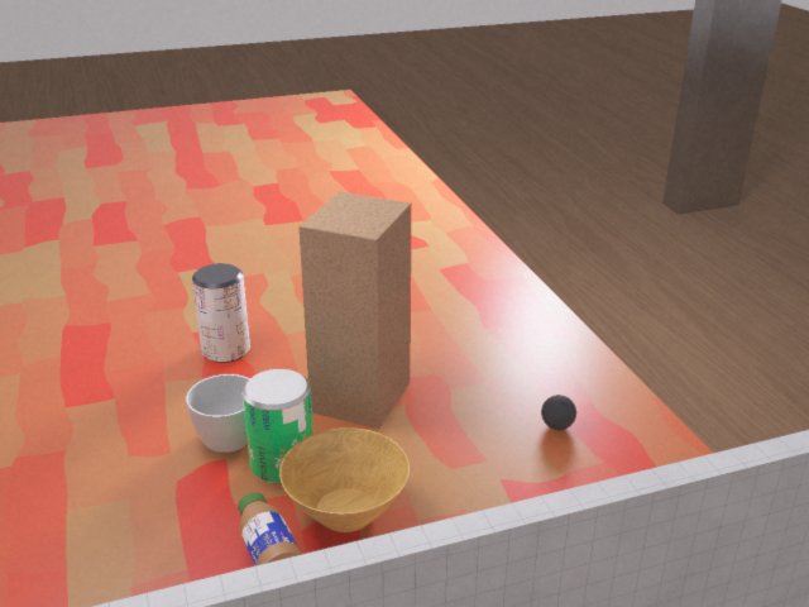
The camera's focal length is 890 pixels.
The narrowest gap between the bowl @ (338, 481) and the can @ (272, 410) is 6 millimeters.
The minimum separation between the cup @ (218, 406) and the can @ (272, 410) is 9 millimeters.
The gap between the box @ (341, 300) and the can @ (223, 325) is 137 millimeters.
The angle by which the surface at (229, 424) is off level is 86 deg.
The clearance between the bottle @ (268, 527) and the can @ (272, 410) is 46 millimeters.
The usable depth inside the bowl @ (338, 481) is 56 millimeters.
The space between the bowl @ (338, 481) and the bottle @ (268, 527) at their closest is 19 millimeters.
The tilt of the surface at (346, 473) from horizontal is 55 deg.
